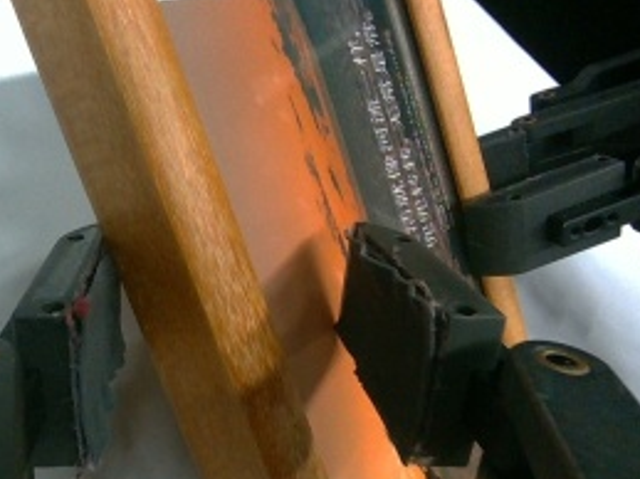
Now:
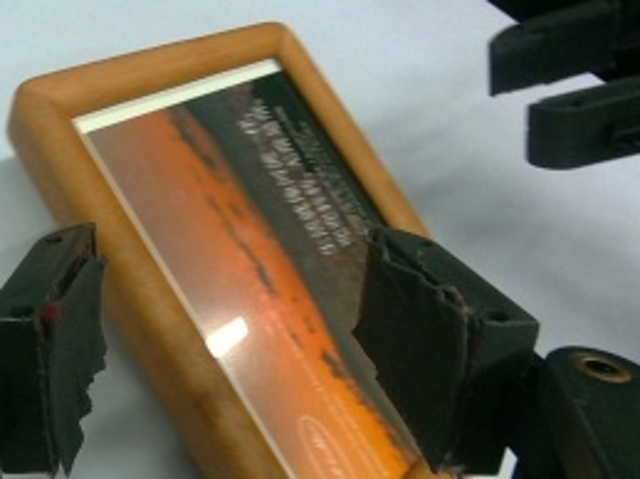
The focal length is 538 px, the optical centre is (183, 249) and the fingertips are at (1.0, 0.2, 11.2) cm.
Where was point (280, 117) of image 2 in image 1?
[387, 46]
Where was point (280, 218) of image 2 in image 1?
[377, 201]
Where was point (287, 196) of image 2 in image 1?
[387, 168]
